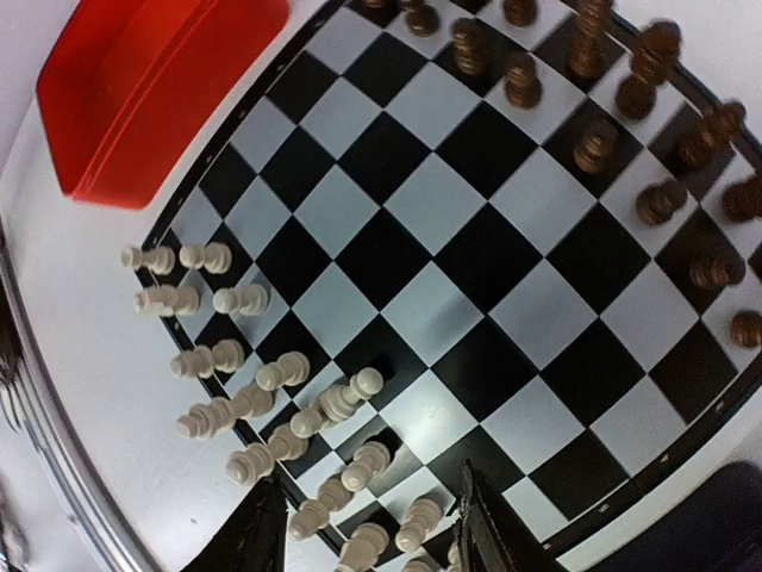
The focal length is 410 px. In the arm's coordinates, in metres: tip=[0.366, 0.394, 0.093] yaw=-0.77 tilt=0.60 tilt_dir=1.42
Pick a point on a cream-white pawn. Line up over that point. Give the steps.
Cream-white pawn: at (424, 513)
Going straight down, the gripper lands at: (438, 412)
Gap right in the picture ≈ -0.004 m
Gap up in the picture ≈ -0.047 m
Picture right, in the arm's axes = (cos(yaw), sin(yaw)) = (cos(-0.77), sin(-0.77)) = (0.718, -0.696)
Picture up, in the arm's axes = (-sin(yaw), cos(yaw)) = (0.696, 0.718)
Move = gap right · picture right + gap up · picture up = -0.004 · (0.718, -0.696) + (-0.047) · (0.696, 0.718) = (-0.036, -0.031) m
New position = tip + move = (0.366, 0.394) + (-0.036, -0.031) = (0.330, 0.363) m
Length of the move = √((-0.036)² + (-0.031)²) = 0.048 m
Lined up already (within 0.02 m)? 0.048 ≥ 0.02, so no
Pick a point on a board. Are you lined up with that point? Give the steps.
Board: at (424, 231)
Going straight down, the gripper lands at: (438, 412)
Gap right in the picture ≈ -0.005 m
Gap up in the picture ≈ 0.075 m
Picture right, in the arm's axes = (cos(yaw), sin(yaw)) = (cos(-0.77), sin(-0.77)) = (0.718, -0.696)
Picture up, in the arm's axes = (-sin(yaw), cos(yaw)) = (0.696, 0.718)
Move = gap right · picture right + gap up · picture up = -0.005 · (0.718, -0.696) + 0.075 · (0.696, 0.718) = (0.049, 0.057) m
New position = tip + move = (0.366, 0.394) + (0.049, 0.057) = (0.415, 0.451) m
Length of the move = √(0.049² + 0.057²) = 0.075 m
Lined up (within 0.02 m)? 0.075 ≥ 0.02, so no
